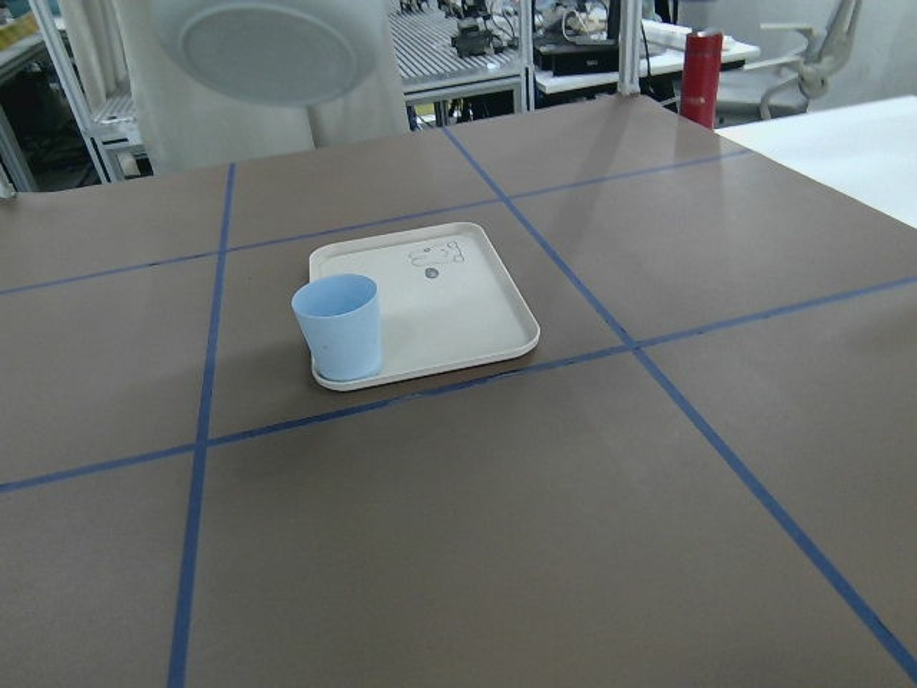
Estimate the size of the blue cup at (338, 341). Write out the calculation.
Real size ≈ 9.8 cm
Opposite edges: (332, 276), (342, 380)
Size in pixels = √((342 − 332)² + (380 − 276)²) = 104 px
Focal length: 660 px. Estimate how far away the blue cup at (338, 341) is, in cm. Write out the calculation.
Depth = focal length × real size ÷ size in pixels = 660 × 9.8 ÷ 104 = 62.2 cm
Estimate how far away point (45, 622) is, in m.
0.431
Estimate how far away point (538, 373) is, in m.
0.602
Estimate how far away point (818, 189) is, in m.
0.873
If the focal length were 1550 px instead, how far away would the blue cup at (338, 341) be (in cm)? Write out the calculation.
Depth = focal length × real size ÷ size in pixels = 1550 × 9.8 ÷ 104 = 146.1 cm
